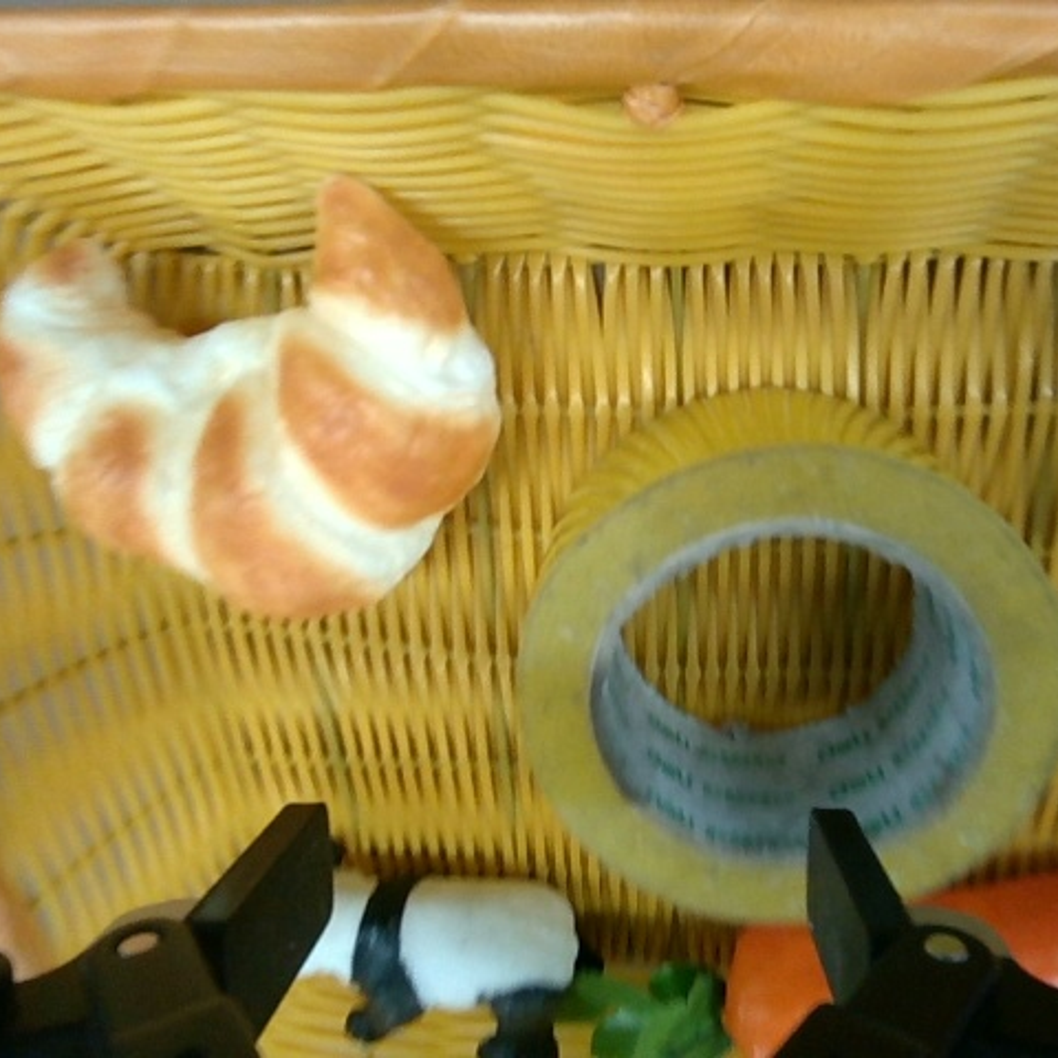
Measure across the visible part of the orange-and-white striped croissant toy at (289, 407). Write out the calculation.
True size ≈ 9.6 cm
Opposite edges: (38, 467), (493, 360)
Apparent size = sqrt((493 - 38)^2 + (467 - 360)^2) = 467 px
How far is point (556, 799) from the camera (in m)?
0.18
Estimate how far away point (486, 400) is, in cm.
17.0
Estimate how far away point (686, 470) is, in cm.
15.6
